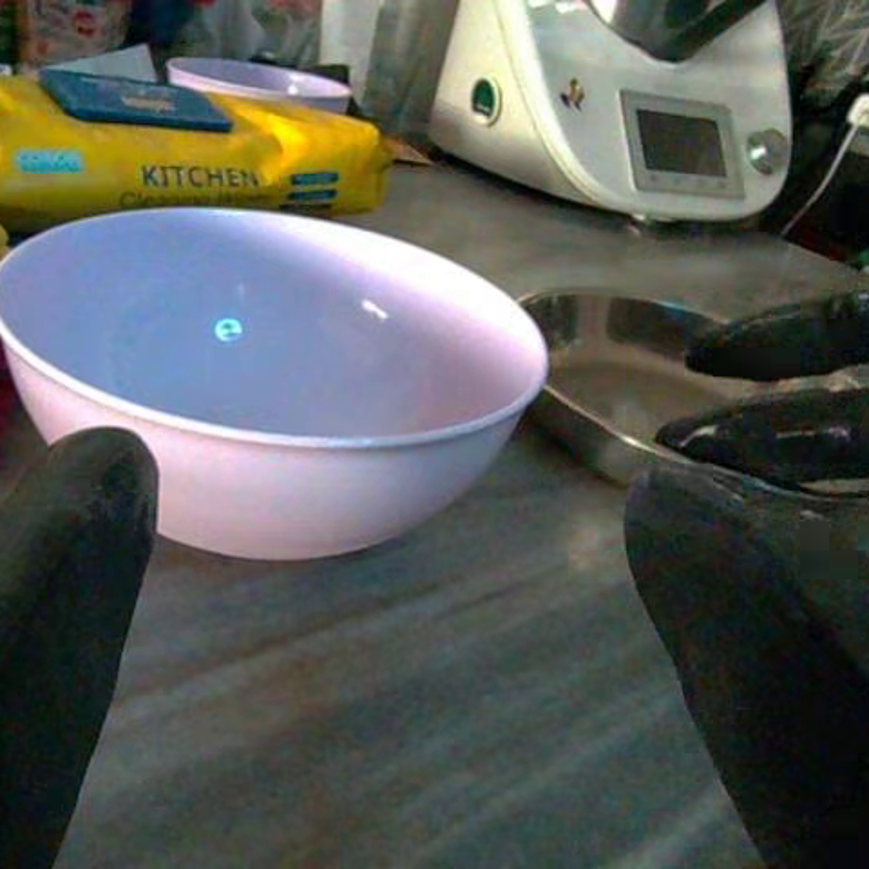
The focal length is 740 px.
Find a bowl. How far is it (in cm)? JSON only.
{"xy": [323, 379], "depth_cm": 24.9}
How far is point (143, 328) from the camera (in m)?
0.229
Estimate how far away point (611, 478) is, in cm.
25.0
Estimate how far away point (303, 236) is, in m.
0.257
